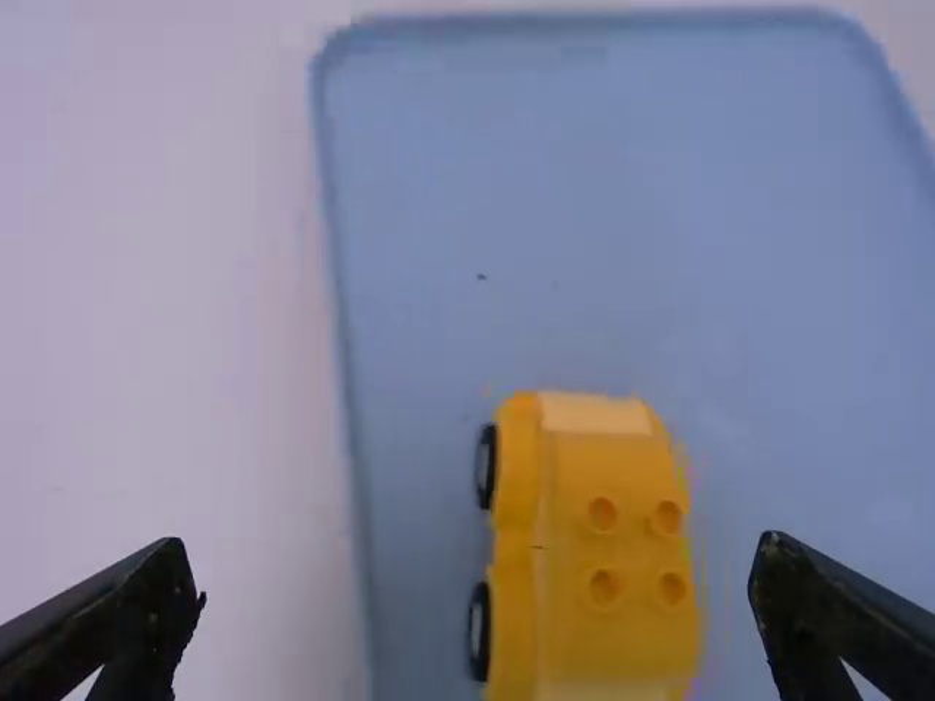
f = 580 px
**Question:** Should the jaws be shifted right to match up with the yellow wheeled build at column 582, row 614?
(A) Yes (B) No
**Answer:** A

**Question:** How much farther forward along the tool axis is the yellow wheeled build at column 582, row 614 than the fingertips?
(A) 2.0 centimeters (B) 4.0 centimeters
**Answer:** A

